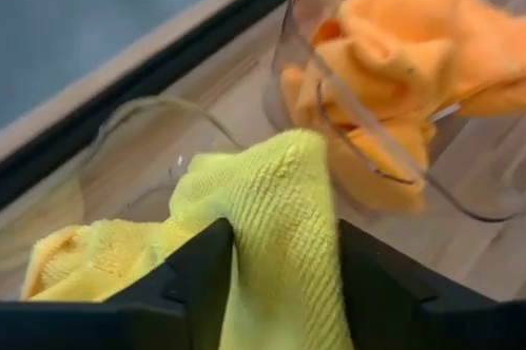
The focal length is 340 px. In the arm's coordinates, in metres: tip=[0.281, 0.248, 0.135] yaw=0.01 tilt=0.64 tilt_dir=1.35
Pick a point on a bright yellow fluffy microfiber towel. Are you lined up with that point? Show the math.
Bright yellow fluffy microfiber towel: pixel (261, 188)
Going straight down, the gripper lands at: (284, 236)
Gap right in the image ≈ -0.010 m
Gap up in the image ≈ 0.011 m
Image right, in the arm's axes = (cos(yaw), sin(yaw)) = (cos(0.01), sin(0.01)) = (1.000, 0.010)
Image up, in the arm's axes = (-sin(yaw), cos(yaw)) = (-0.010, 1.000)
Move = gap right × image right + gap up × image up = -0.010 × (1.000, 0.010) + 0.011 × (-0.010, 1.000) = (-0.010, 0.011) m
New position = tip + move = (0.281, 0.248) + (-0.010, 0.011) = (0.271, 0.259) m
Distance to move = √((-0.010)² + 0.011²) = 0.015 m
Lined up (within 0.02 m)? 0.015 < 0.02, so yes
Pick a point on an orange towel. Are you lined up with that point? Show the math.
Orange towel: pixel (425, 51)
Going straight down, the gripper lands at: (284, 236)
Gap right in the image ≈ 0.105 m
Gap up in the image ≈ 0.120 m
Image right, in the arm's axes = (cos(yaw), sin(yaw)) = (cos(0.01), sin(0.01)) = (1.000, 0.010)
Image up, in the arm's axes = (-sin(yaw), cos(yaw)) = (-0.010, 1.000)
Move = gap right × image right + gap up × image up = 0.105 × (1.000, 0.010) + 0.120 × (-0.010, 1.000) = (0.104, 0.121) m
New position = tip + move = (0.281, 0.248) + (0.104, 0.121) = (0.385, 0.369) m
Distance to move = √(0.104² + 0.121²) = 0.160 m
Lined up (within 0.02 m)? 0.160 ≥ 0.02, so no
